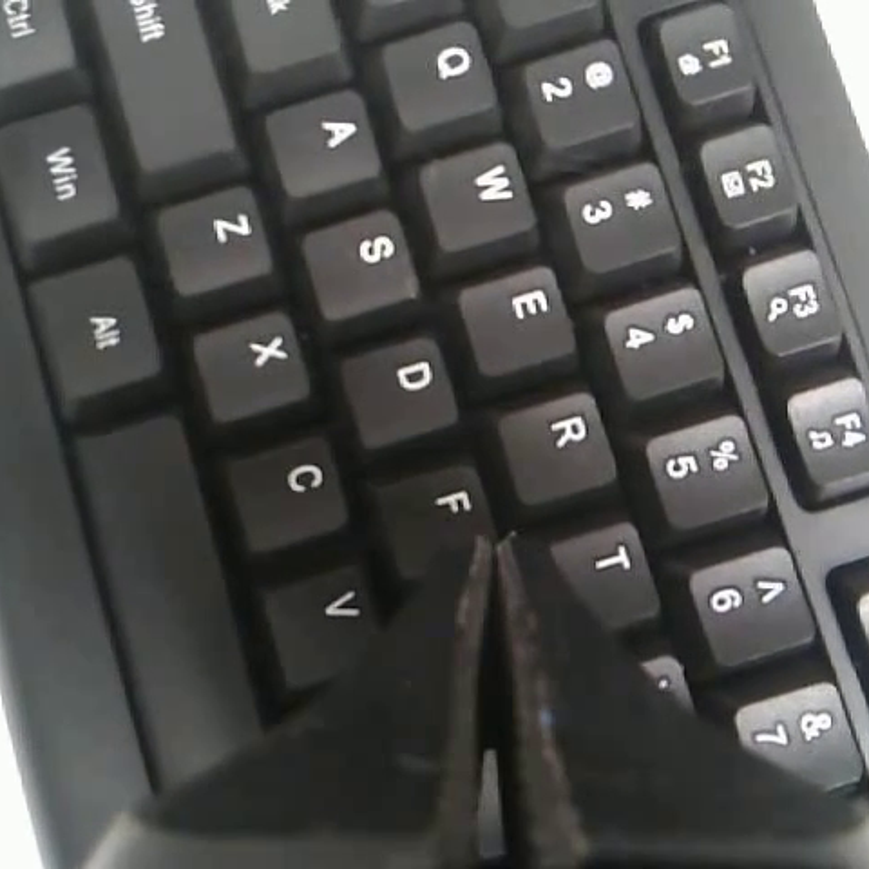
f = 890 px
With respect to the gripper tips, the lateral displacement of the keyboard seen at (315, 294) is 25 millimeters to the left.
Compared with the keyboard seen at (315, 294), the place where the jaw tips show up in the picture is lower.
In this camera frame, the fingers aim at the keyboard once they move up.
